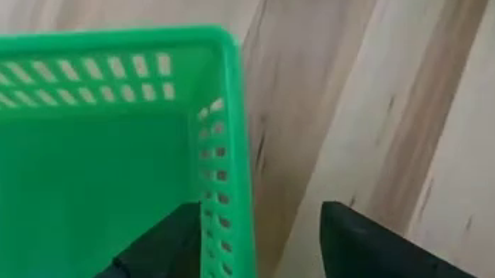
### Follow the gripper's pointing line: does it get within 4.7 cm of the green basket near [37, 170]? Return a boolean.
false

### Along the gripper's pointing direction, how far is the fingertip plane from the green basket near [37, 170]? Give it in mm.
59

